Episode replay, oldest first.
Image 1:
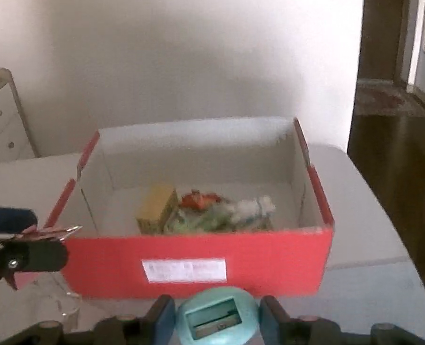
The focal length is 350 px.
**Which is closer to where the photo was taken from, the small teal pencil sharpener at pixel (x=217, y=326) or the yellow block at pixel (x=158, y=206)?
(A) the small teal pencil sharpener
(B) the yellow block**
A

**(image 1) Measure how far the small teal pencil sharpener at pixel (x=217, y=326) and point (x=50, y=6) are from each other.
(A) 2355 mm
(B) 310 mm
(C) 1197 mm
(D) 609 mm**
C

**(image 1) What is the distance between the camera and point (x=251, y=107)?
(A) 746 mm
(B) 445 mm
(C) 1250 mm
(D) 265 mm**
C

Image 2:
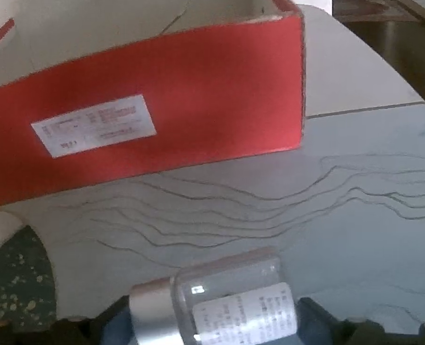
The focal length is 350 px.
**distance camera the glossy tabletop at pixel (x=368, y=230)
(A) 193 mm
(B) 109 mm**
A

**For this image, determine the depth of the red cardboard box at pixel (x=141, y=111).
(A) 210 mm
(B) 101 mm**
A

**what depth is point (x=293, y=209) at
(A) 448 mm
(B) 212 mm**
B

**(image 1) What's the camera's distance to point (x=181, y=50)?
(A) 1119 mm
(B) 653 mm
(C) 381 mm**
A

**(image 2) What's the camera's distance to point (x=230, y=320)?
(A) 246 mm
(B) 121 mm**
B

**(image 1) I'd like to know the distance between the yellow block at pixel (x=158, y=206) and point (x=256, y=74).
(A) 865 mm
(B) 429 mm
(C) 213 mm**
A

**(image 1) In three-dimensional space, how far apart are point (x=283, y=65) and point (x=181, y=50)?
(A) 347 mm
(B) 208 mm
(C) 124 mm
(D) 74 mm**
A

